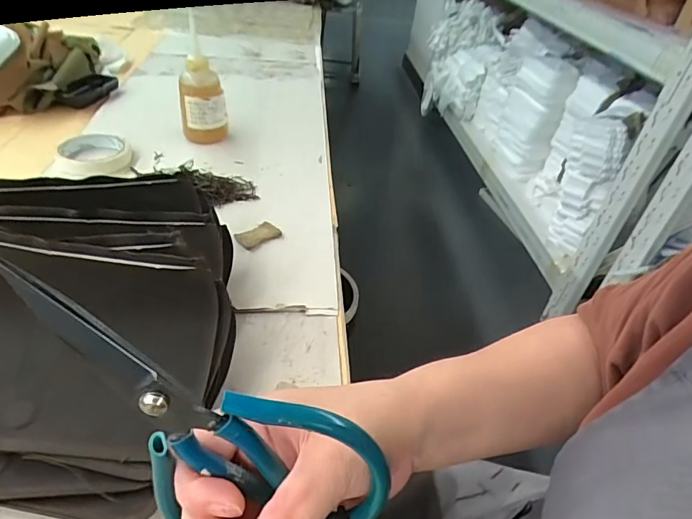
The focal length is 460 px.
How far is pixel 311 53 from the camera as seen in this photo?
996 mm

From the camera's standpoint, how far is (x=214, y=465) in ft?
0.645

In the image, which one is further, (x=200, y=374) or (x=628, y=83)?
(x=628, y=83)

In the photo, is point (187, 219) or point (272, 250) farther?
point (272, 250)

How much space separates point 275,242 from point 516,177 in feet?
6.198

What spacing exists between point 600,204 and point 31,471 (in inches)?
60.54

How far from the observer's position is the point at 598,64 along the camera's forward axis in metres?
2.026

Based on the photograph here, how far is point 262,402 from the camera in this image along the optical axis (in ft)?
0.607

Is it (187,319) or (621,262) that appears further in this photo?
(621,262)

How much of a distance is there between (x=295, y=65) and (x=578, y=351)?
2.974ft

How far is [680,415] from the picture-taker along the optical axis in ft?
0.638

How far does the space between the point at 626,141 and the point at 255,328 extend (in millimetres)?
1410

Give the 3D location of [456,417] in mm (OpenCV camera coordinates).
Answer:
(64, 91, 266)

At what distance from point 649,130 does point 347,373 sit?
4.088 ft

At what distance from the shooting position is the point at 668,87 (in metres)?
1.171

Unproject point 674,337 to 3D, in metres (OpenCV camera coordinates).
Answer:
(0.156, 0.037, 0.219)

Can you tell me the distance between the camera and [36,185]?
1.243 feet

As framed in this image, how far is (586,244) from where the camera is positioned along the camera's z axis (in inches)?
58.52

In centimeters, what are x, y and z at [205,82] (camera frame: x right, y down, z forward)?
(-19.2, -24.3, 63.4)

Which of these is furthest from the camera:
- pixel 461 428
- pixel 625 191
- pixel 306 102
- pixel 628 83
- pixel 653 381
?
pixel 628 83

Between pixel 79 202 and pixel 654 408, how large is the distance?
0.424 m

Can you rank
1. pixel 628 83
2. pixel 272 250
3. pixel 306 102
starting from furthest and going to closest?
pixel 628 83 > pixel 306 102 > pixel 272 250

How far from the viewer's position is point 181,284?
32.4 centimetres
